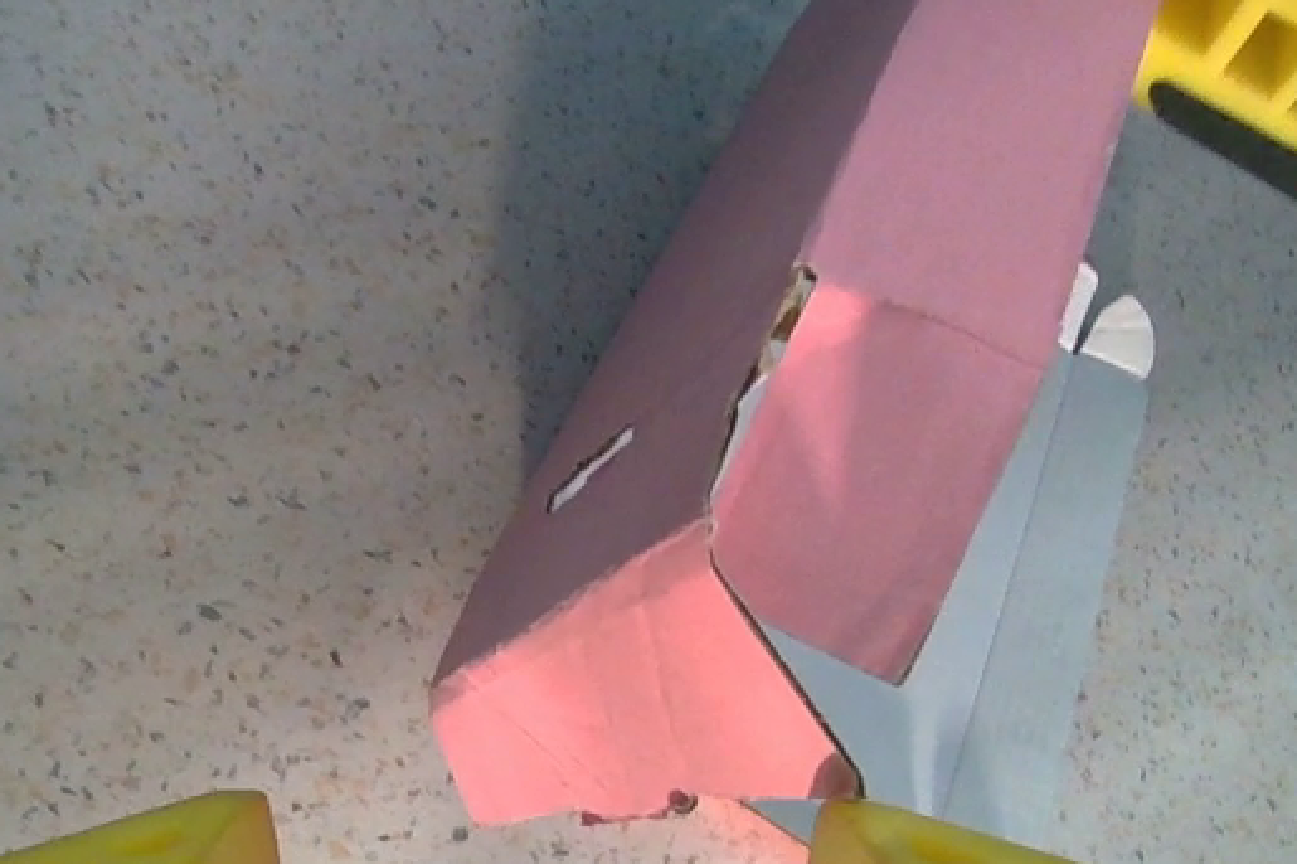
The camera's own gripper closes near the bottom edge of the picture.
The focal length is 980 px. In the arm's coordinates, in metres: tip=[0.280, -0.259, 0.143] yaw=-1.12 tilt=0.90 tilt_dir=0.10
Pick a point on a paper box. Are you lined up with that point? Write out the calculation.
Paper box: pixel (857, 394)
Where the gripper would land, going straight down: (306, 850)
Error right in the image ~ 0.026 m
Error up in the image ~ 0.044 m
Image right, in the arm's axes = (cos(yaw), sin(yaw)) = (cos(-1.12), sin(-1.12)) = (0.436, -0.900)
Image up, in the arm's axes = (-sin(yaw), cos(yaw)) = (0.900, 0.436)
Move = error right * image right + error up * image up = 0.026 * (0.436, -0.900) + 0.044 * (0.900, 0.436) = (0.051, -0.004) m
Goal = tip + move = (0.280, -0.259) + (0.051, -0.004) = (0.331, -0.263) m
Length of the move = sqrt(0.051**2 + (-0.004)**2) = 0.051 m
Lined up (within 0.02 m)? 0.051 >= 0.02, so no
